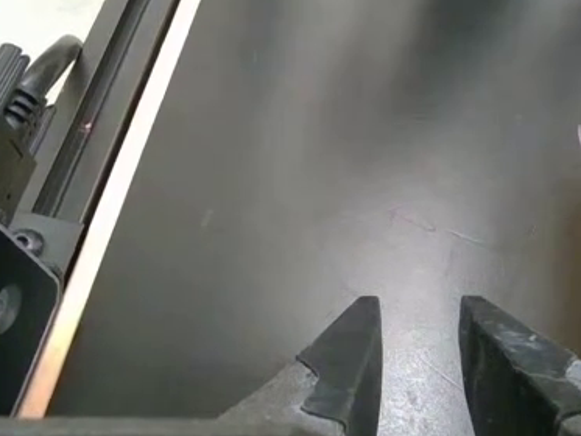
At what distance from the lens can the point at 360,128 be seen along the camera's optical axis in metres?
0.188

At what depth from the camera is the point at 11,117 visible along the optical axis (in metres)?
0.123

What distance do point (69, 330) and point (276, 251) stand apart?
0.061 m

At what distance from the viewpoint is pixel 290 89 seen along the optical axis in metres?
0.192

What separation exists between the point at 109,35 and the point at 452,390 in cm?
16.3

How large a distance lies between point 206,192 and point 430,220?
0.077 meters

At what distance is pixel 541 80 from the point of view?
21.2 centimetres

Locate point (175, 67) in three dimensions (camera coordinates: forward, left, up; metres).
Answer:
(0.187, 0.040, 0.053)

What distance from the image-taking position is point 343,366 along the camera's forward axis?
70 mm

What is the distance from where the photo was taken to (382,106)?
0.193m

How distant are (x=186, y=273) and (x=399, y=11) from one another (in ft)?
0.473

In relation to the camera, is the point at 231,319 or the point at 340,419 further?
the point at 231,319

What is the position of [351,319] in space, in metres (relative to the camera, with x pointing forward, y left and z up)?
(0.088, -0.011, -0.018)

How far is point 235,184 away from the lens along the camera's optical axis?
0.172 meters

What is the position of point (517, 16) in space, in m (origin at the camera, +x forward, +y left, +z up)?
(0.227, -0.108, 0.096)

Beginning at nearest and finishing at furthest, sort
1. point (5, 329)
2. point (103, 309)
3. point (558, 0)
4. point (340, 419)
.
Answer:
point (340, 419) → point (5, 329) → point (103, 309) → point (558, 0)

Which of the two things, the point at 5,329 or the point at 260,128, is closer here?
the point at 5,329

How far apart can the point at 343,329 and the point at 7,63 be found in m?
0.094

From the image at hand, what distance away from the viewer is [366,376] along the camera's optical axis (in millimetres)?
75

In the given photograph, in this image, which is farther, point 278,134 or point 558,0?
point 558,0

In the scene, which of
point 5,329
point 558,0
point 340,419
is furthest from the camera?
point 558,0

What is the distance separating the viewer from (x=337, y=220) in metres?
0.171

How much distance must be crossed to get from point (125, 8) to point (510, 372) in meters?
0.178
